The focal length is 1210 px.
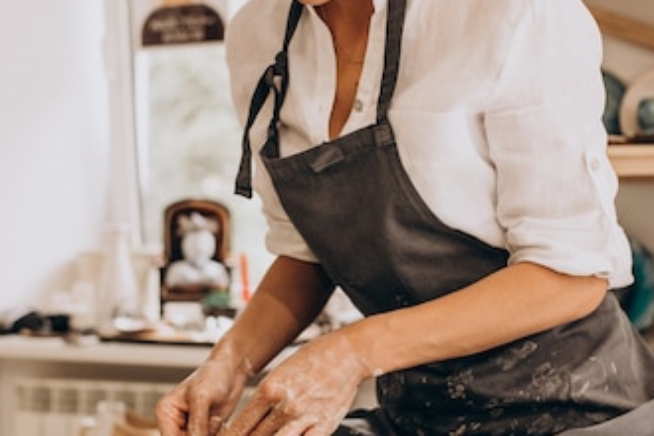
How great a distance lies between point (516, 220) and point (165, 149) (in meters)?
2.38

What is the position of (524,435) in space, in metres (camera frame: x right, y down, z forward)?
(0.24, 0.26, 1.49)

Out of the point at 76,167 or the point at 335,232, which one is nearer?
the point at 335,232

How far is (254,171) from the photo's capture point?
1794mm

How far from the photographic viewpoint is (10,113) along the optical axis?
336 cm

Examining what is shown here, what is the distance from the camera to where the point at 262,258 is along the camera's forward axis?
3525mm

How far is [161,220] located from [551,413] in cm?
239

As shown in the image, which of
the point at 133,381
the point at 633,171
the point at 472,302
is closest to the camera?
the point at 472,302

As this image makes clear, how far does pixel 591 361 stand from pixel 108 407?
66.9 inches

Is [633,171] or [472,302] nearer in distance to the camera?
[472,302]

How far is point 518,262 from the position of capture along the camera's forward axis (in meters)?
1.43

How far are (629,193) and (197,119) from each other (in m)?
1.40

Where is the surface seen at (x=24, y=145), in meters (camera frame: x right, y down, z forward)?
(-0.85, -0.20, 3.42)

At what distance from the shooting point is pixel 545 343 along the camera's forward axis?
4.86 ft

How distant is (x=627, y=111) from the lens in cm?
271

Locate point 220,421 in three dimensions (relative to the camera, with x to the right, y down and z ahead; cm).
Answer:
(-13, 25, 151)

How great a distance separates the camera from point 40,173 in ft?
11.4

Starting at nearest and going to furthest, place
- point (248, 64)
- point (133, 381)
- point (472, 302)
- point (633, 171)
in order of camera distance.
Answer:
point (472, 302)
point (248, 64)
point (633, 171)
point (133, 381)

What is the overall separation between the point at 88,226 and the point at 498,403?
2379mm

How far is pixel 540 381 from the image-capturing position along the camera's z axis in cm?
148

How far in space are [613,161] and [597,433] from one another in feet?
3.39

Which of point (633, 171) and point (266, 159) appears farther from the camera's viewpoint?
point (633, 171)

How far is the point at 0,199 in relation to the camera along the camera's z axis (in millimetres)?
3332
